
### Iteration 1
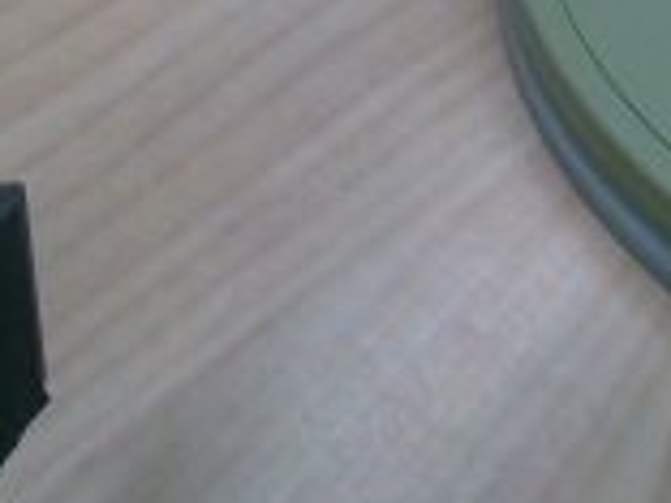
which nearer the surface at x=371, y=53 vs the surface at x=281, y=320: the surface at x=281, y=320
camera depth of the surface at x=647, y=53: 0.132m
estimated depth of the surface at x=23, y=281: 0.089m
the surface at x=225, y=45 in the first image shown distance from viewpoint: 0.152m
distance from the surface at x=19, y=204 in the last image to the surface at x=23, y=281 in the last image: 0.007m

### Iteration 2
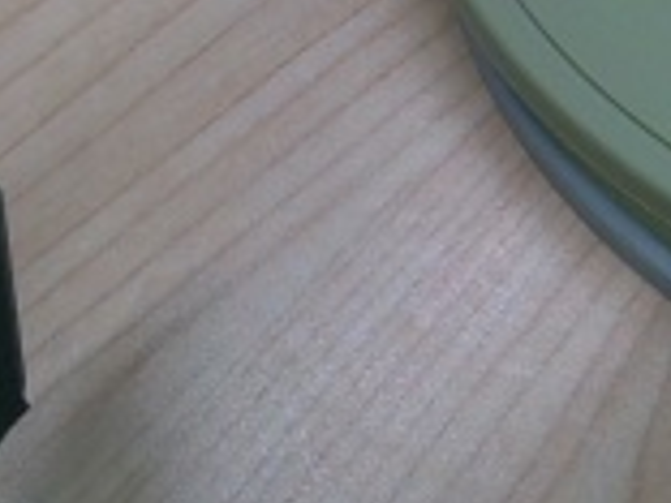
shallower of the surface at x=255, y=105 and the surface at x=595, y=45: the surface at x=595, y=45
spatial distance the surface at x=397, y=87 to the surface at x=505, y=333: 0.037m

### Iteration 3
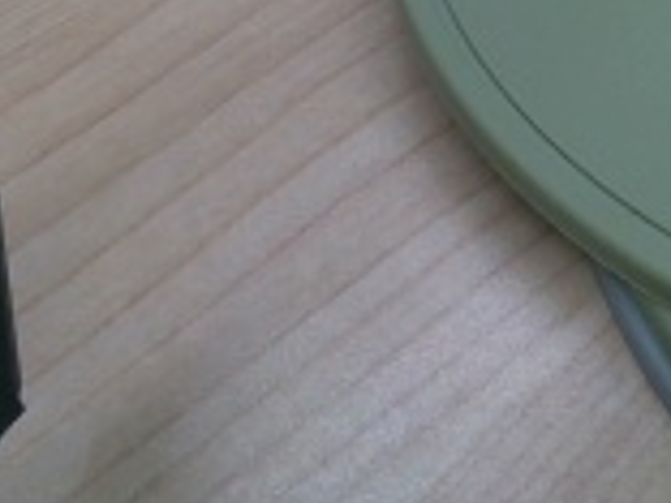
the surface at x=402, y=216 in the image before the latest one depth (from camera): 0.119m
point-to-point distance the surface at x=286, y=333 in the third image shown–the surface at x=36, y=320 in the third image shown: 0.033m
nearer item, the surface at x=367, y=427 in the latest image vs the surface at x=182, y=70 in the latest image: the surface at x=367, y=427 in the latest image
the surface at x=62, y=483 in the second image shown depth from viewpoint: 0.108m
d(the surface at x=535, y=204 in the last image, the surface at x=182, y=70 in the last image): 0.058m
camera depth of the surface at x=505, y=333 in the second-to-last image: 0.112m
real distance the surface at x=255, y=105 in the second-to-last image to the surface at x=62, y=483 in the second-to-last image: 0.053m
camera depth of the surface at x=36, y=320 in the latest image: 0.124m
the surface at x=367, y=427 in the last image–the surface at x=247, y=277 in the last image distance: 0.026m
